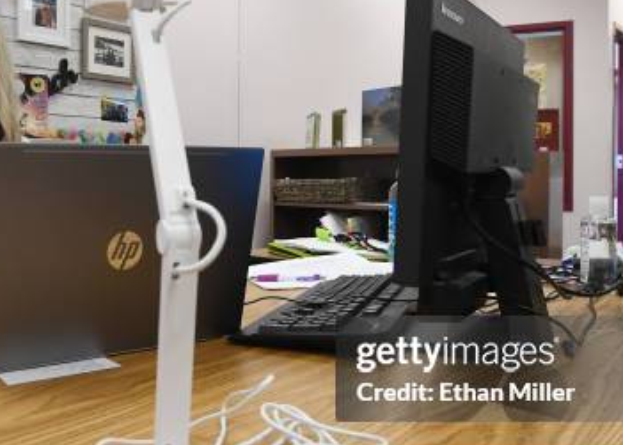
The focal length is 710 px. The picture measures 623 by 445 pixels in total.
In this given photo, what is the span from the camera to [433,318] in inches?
31.2

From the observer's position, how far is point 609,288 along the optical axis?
136cm

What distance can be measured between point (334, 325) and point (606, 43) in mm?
4718

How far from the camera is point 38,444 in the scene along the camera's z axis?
1.93 feet

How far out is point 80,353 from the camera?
0.83 meters

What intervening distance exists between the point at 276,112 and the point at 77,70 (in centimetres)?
115

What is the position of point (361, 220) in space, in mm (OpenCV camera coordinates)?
(198, -6, 2954)

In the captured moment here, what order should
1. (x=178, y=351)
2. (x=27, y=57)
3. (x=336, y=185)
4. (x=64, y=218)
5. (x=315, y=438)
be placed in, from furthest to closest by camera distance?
(x=336, y=185) > (x=27, y=57) > (x=64, y=218) > (x=315, y=438) > (x=178, y=351)

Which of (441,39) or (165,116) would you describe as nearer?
(165,116)

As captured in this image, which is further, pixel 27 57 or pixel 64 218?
pixel 27 57

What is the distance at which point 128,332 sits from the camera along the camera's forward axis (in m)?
0.86

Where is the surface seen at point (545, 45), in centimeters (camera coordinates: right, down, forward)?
(165, -126, 530)

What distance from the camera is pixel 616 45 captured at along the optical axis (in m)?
5.53

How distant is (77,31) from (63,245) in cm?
199

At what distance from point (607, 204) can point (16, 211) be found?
1124 millimetres

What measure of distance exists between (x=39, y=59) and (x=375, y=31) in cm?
234

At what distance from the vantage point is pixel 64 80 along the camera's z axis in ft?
8.02

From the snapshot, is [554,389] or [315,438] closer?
[315,438]

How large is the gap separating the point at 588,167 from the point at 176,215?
16.8ft

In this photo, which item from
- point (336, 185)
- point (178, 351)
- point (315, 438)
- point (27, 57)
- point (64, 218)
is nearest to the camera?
point (178, 351)

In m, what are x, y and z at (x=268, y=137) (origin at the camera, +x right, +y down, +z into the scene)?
(-0.21, -0.40, 3.40)

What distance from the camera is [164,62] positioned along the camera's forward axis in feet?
1.56

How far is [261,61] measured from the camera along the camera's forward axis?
3364 millimetres
